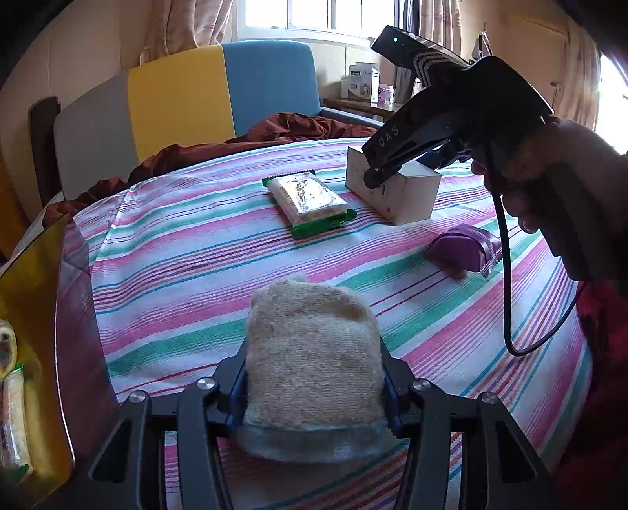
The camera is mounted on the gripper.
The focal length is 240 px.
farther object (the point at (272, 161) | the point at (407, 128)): point at (272, 161)
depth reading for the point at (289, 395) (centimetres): 7.1
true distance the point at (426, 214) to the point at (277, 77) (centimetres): 87.7
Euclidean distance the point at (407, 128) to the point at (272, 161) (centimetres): 25.3
